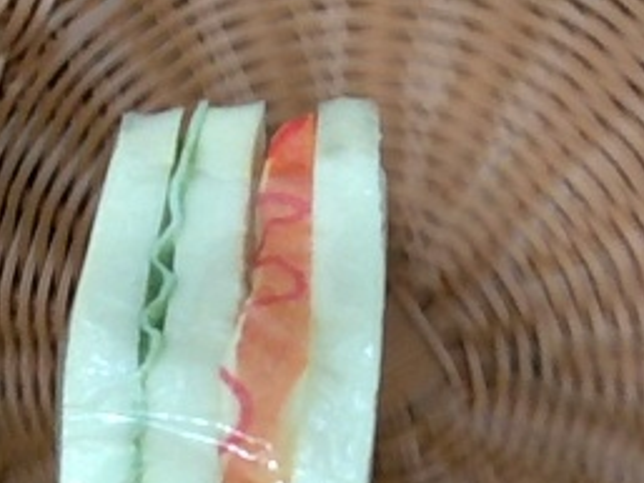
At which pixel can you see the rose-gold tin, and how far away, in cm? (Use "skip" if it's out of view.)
skip
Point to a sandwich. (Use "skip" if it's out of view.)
x=226, y=466
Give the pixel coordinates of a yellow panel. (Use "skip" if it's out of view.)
skip
